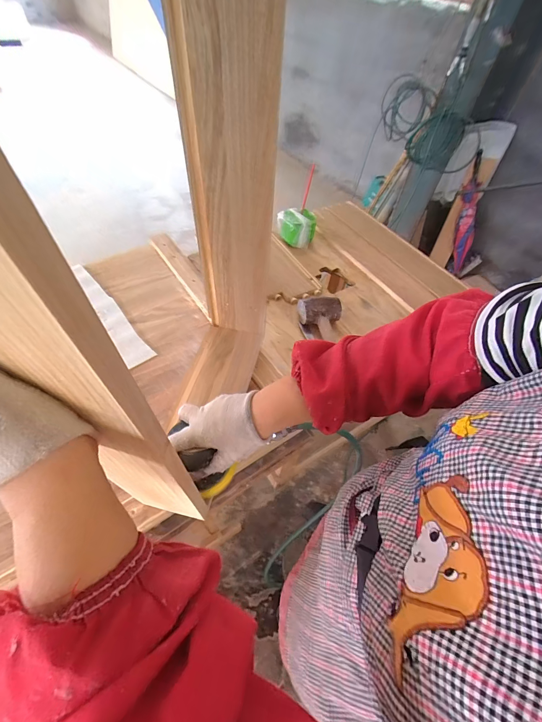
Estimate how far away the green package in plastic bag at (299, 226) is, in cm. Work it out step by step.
Edge pixels: (295, 208), (295, 248)
True size ≈ 12.5 cm
Apparent size = 248 - 208 = 40 px
Focal length ≈ 310 px
Depth = focal length * true size / apparent size = 310 * 12.5 / 40 = 96.9 cm
